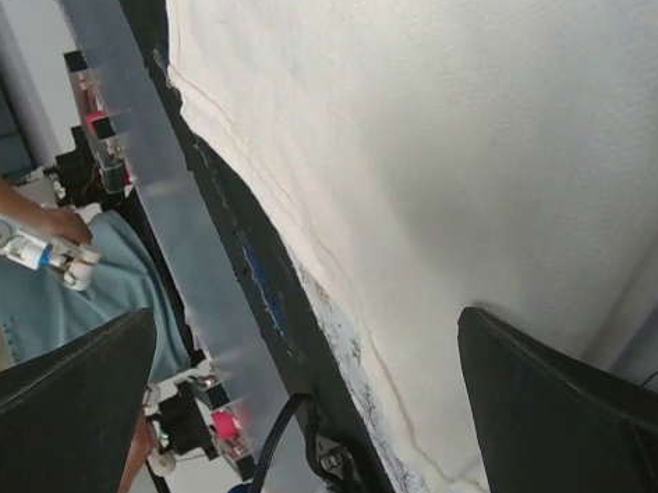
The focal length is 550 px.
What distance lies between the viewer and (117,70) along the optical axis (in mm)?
535

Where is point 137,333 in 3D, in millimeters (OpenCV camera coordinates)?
(-47, 21, 132)

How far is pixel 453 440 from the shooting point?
188 mm

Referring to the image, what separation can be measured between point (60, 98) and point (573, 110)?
95.71 inches

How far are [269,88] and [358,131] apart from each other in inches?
2.34

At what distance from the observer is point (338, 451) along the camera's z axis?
321mm

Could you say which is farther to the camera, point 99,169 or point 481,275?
point 99,169

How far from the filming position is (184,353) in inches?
42.04

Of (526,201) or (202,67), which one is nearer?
(526,201)

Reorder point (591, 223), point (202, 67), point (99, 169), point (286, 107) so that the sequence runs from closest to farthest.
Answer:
point (591, 223), point (286, 107), point (202, 67), point (99, 169)

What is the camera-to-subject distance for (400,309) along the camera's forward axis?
19.0 centimetres

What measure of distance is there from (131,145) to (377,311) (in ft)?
1.739

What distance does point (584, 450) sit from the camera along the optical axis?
82 mm

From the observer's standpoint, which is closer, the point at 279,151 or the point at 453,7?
the point at 453,7

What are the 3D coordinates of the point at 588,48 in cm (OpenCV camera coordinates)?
(4.4, -3.4, 9.4)

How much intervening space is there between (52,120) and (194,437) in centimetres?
167.3

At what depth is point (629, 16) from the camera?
8.6 centimetres

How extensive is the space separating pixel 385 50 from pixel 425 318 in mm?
84

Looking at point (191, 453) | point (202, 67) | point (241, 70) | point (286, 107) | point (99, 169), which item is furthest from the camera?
point (191, 453)

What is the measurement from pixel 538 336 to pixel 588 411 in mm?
53

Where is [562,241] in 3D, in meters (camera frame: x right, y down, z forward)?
(0.048, -0.001, 0.115)

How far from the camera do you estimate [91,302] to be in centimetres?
101.3

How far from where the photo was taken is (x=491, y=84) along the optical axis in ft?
0.377
